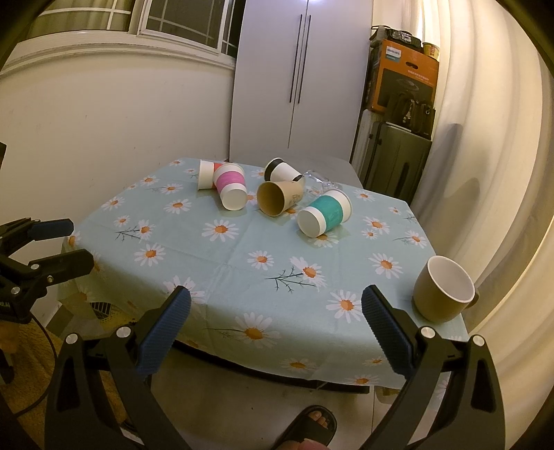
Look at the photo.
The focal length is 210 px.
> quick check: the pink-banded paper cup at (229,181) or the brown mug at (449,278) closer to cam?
The brown mug.
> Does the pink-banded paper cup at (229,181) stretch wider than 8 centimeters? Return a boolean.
False
